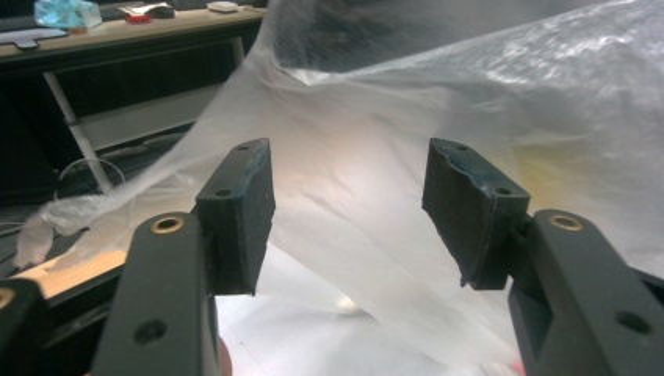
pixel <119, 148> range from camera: 148 cm.
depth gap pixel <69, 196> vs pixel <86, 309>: 136 cm.
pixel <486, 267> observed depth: 9 cm.
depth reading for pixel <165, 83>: 148 cm.
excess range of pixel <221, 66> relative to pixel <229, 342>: 133 cm.
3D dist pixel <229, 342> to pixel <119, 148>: 149 cm.
